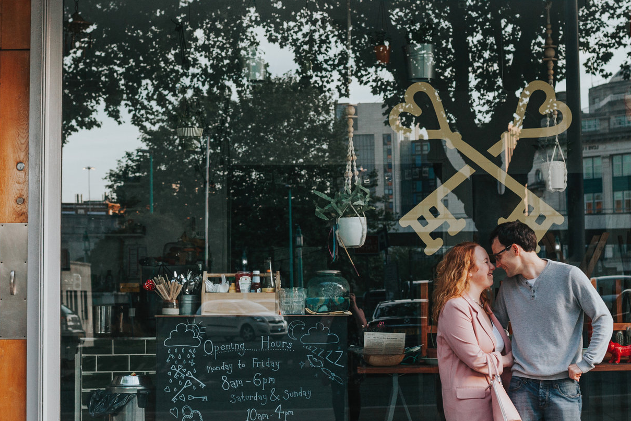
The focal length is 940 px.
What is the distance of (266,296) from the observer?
5.80 metres

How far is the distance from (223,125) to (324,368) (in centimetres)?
162

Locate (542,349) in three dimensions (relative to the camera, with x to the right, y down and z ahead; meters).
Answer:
(1.21, 0.74, 5.07)

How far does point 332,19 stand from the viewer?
5.79 metres

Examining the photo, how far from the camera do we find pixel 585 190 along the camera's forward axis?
579 cm

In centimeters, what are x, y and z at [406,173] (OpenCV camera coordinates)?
(57, -23, 584)

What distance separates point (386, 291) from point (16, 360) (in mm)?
2210

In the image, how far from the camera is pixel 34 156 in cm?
553

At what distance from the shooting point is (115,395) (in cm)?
570

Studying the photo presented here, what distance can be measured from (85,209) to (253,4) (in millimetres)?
1608

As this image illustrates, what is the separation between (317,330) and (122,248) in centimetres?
128

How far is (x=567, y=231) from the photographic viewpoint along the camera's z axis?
5767 mm

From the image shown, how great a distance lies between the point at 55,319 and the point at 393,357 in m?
2.01

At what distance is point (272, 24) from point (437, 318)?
2067mm

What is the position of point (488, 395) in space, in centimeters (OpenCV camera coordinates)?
(89, 95, 490)

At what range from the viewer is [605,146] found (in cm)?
586

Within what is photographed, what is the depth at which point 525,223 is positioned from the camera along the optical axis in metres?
5.73

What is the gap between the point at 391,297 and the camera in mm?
5817
